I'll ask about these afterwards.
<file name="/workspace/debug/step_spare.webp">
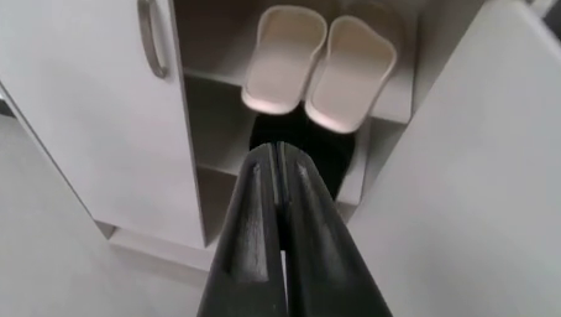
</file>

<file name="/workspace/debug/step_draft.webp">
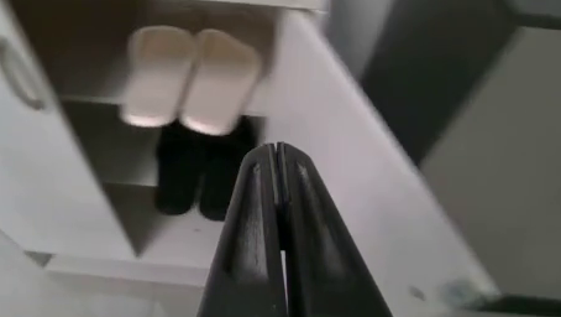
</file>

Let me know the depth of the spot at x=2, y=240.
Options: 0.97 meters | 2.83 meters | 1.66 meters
0.97 meters

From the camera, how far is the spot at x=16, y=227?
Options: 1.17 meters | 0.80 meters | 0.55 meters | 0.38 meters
0.80 meters

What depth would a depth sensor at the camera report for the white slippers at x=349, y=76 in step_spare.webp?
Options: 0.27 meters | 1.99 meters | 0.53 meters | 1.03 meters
0.53 meters

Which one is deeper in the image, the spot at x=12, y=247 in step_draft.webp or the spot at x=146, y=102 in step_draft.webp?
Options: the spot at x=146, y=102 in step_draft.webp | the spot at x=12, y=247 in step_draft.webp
the spot at x=12, y=247 in step_draft.webp

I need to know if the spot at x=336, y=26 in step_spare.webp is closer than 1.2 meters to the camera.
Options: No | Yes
Yes

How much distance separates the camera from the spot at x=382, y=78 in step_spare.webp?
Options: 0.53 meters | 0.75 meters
0.53 meters

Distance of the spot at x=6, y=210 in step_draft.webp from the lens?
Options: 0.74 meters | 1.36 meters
0.74 meters

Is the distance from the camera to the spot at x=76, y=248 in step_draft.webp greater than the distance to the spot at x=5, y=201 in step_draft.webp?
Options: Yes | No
Yes

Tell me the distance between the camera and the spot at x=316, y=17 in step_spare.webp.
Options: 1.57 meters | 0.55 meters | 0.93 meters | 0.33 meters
0.55 meters

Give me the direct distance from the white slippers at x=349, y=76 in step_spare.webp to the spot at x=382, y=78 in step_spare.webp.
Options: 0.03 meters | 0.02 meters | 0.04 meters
0.04 meters

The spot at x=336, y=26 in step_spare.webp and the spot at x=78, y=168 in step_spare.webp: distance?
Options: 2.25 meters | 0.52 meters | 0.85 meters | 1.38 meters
0.52 meters

